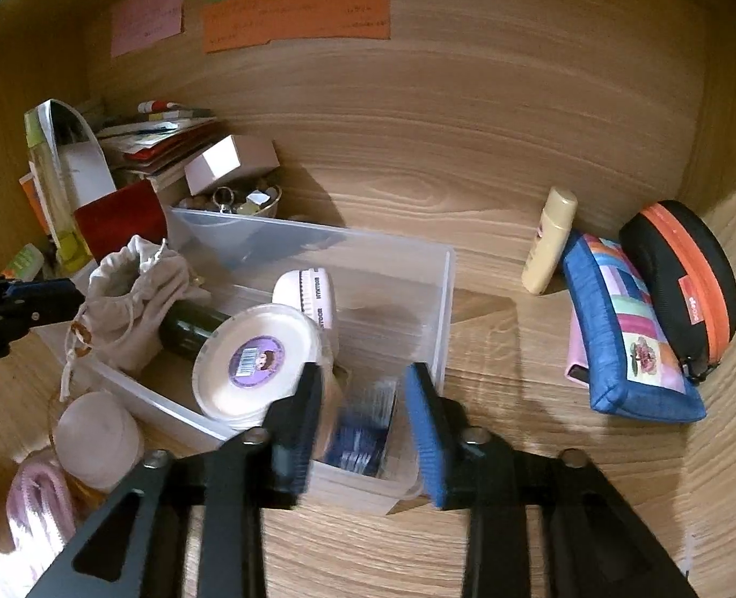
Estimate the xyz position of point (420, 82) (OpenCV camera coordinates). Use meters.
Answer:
(0.048, -0.192, 0.248)

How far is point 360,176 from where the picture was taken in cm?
32.2

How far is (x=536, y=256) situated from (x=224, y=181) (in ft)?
0.991

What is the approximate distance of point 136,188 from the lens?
0.222m

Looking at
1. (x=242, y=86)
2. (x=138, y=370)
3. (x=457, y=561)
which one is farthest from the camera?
(x=242, y=86)

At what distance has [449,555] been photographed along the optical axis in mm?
135

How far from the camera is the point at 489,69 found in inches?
8.73

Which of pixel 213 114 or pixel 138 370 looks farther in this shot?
pixel 213 114

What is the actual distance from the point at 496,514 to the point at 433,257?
0.185m

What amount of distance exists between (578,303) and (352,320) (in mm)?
183

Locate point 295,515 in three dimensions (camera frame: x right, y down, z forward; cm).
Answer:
(-3.9, 11.9, 15.2)

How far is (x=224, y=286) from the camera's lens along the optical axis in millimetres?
290

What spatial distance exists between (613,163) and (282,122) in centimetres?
33.5

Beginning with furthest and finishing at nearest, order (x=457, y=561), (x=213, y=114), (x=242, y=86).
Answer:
(x=213, y=114) > (x=242, y=86) > (x=457, y=561)

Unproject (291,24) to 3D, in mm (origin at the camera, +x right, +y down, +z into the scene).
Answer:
(-71, -260, 230)

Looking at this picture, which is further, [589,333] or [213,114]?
[213,114]

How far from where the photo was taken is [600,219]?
27.1 cm

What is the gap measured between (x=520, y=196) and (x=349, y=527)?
12.10 inches

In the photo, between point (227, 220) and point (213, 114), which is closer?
point (227, 220)

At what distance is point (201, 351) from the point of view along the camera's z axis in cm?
15.1

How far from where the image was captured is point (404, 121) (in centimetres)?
27.5

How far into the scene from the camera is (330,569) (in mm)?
129

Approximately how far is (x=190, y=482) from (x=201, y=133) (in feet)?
1.119
